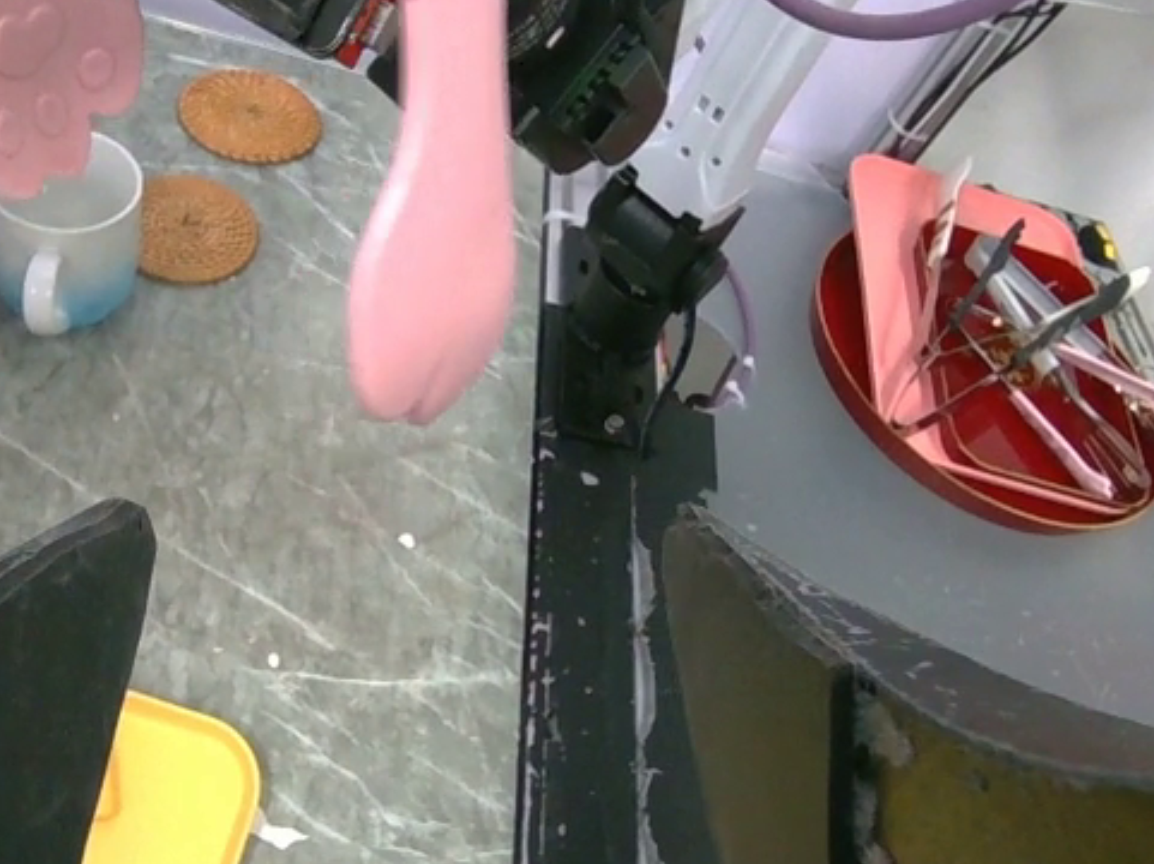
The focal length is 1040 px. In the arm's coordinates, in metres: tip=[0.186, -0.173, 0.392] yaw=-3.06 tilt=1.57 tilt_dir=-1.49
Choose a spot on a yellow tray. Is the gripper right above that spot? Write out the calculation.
Yellow tray: at (181, 793)
Going straight down, the gripper lands: below the image
Error right in the image ≈ -0.030 m
Error up in the image ≈ 0.080 m
Image right, in the arm's axes = (cos(yaw), sin(yaw)) = (cos(-3.06), sin(-3.06)) = (-0.997, -0.082)
Image up, in the arm's axes = (-sin(yaw), cos(yaw)) = (0.082, -0.997)
Move = error right × image right + error up × image up = -0.030 × (-0.997, -0.082) + 0.080 × (0.082, -0.997) = (0.036, -0.077) m
Goal = tip + move = (0.186, -0.173) + (0.036, -0.077) = (0.222, -0.250) m
Length of the move = √(0.036² + (-0.077)²) = 0.085 m
Lined up (within 0.02 m)? 0.085 ≥ 0.02, so no
